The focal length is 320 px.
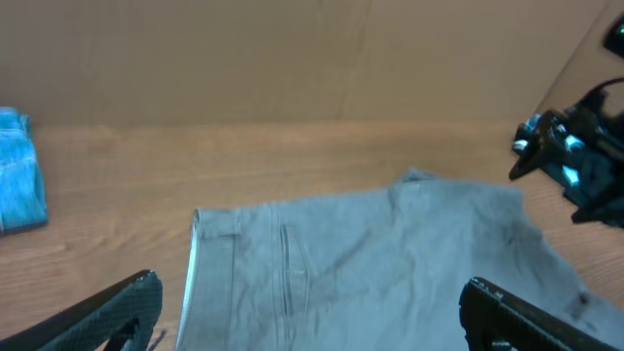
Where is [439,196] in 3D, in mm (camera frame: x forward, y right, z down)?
(520, 207, 33)

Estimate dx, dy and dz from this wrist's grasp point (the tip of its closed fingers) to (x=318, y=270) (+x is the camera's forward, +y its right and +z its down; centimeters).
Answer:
(28.6, 0.7, 8.0)

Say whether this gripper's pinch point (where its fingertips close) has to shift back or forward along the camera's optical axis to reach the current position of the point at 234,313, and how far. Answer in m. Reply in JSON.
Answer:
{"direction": "forward", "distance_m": 0.227}

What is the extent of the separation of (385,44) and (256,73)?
0.257 metres

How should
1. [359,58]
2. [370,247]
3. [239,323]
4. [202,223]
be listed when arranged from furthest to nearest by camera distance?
[359,58], [370,247], [202,223], [239,323]

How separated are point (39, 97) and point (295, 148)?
1.305 feet

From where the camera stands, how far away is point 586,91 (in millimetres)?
844

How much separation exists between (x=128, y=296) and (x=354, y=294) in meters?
0.322

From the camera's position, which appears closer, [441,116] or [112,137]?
[112,137]

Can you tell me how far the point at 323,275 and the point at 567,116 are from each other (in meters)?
0.351

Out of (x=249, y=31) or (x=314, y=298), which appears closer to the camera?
(x=314, y=298)

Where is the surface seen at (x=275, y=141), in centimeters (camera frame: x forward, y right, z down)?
(58.8, -7.0, -6.4)

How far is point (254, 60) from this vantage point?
21.32 inches

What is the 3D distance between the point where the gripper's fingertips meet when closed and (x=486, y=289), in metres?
0.049

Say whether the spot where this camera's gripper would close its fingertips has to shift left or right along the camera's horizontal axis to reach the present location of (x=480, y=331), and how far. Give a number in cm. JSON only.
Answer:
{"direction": "right", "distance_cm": 4.6}

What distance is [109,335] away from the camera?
0.072 meters

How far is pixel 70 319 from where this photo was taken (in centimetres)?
6.2

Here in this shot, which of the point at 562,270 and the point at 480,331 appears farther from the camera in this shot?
the point at 562,270

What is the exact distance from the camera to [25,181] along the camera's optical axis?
0.342 metres

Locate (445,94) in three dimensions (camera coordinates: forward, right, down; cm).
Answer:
(76.1, 31.8, -19.8)

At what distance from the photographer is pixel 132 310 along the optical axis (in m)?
0.080

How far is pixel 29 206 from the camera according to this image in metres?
0.339

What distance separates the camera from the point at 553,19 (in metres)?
0.725

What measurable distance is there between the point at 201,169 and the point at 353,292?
0.955 feet

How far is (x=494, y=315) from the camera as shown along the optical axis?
0.079 m

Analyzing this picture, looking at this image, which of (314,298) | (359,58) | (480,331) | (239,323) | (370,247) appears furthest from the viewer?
(359,58)

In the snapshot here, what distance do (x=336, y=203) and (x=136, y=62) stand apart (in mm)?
370
